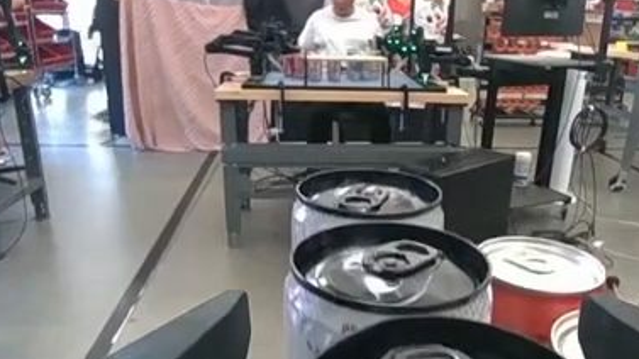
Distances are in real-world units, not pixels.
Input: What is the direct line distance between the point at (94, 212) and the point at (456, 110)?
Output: Between the point at (94, 212) and the point at (456, 110), the distance is 2.177m.
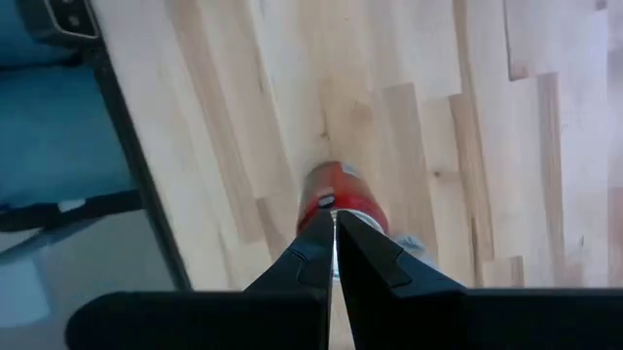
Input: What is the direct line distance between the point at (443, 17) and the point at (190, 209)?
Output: Between the point at (443, 17) and the point at (190, 209), the distance is 0.308m.
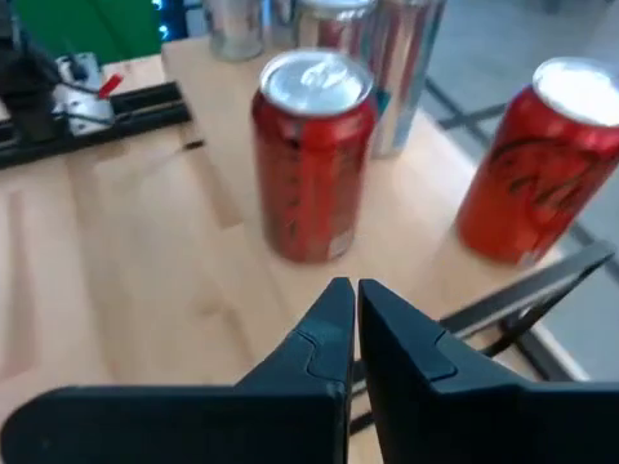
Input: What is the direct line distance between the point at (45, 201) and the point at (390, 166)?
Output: Between the point at (45, 201) and the point at (390, 166), the distance is 0.407m.
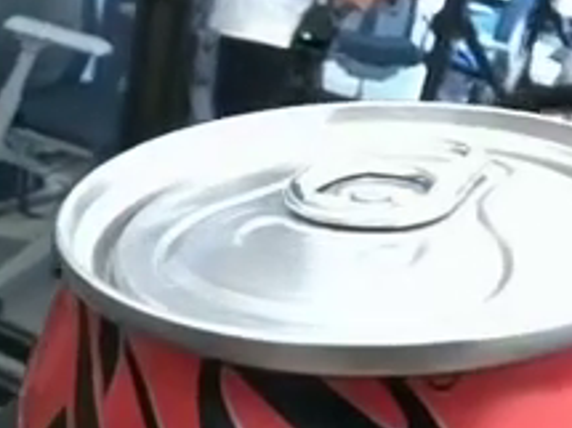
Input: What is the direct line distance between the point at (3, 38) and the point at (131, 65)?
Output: Between the point at (3, 38) and the point at (131, 65), the distance is 1.961m.
